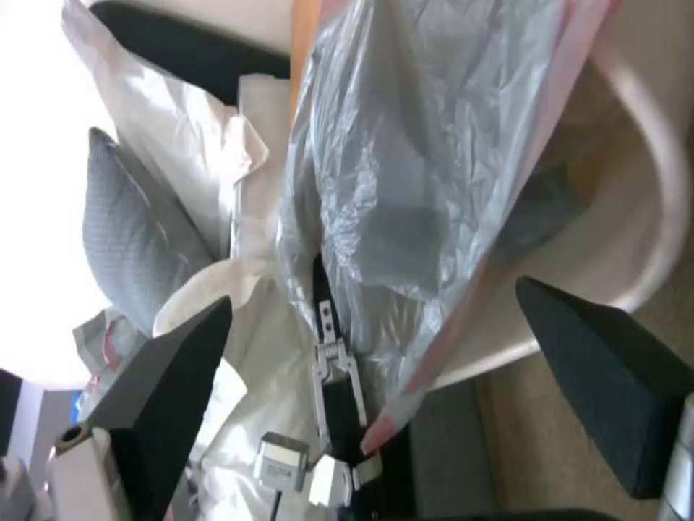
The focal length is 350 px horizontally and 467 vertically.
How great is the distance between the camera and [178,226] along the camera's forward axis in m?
0.71

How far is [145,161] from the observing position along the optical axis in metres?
0.71

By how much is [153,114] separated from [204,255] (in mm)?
234

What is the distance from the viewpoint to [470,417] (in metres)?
0.73

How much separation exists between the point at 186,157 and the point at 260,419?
44.4 cm

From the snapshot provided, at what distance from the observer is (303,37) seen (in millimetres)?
607

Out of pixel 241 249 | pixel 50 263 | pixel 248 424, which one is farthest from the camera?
pixel 50 263

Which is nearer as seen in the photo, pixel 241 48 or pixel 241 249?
pixel 241 249

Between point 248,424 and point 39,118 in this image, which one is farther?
point 39,118

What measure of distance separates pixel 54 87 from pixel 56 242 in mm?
315

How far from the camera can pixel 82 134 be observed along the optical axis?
2.330ft

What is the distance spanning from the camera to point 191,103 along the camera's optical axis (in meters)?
0.70

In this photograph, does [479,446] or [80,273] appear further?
[80,273]

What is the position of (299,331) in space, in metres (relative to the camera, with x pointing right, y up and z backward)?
(-0.075, -0.081, -0.548)

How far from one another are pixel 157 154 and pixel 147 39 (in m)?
0.18

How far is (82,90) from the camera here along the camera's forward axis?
67.7 cm

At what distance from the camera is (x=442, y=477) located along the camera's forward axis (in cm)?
67.2

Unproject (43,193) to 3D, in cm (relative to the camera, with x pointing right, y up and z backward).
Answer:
(-67.5, 11.4, -77.1)

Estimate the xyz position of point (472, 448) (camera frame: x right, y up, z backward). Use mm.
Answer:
(253, -284, -712)

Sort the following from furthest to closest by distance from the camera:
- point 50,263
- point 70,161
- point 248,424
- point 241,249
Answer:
point 50,263, point 70,161, point 241,249, point 248,424

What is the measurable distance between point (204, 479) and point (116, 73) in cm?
60.3

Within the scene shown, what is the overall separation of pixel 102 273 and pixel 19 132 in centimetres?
28.8

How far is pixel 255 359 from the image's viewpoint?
51.4 cm
